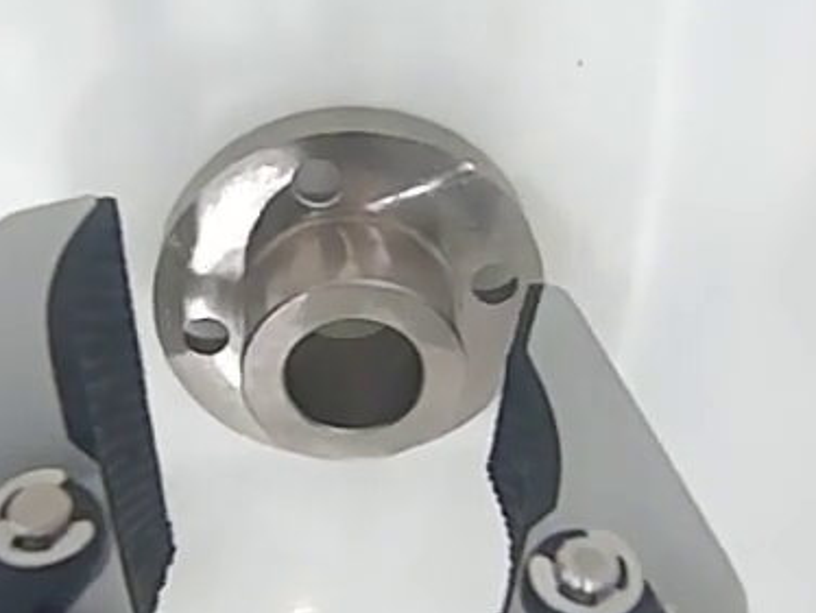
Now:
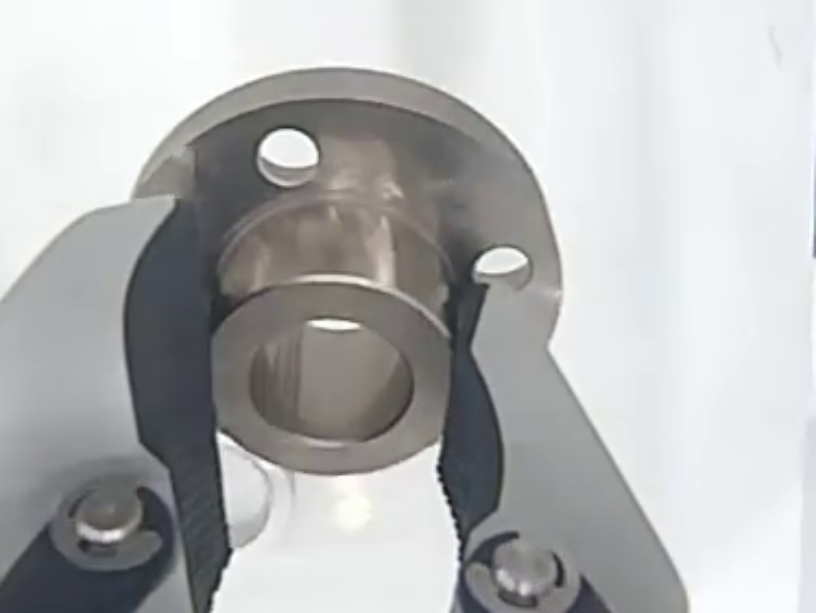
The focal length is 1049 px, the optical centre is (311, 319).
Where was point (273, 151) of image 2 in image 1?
moved
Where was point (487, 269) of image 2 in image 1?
moved
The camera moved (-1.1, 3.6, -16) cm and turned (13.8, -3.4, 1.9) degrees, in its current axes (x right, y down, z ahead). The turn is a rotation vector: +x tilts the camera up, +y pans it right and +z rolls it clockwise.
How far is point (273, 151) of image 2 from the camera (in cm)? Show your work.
In image 1: it moved, so can't triangulate
Depth by eye ≈ 12.3 cm
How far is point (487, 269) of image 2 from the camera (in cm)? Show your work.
In image 1: it moved, so can't triangulate
Depth by eye ≈ 12.8 cm
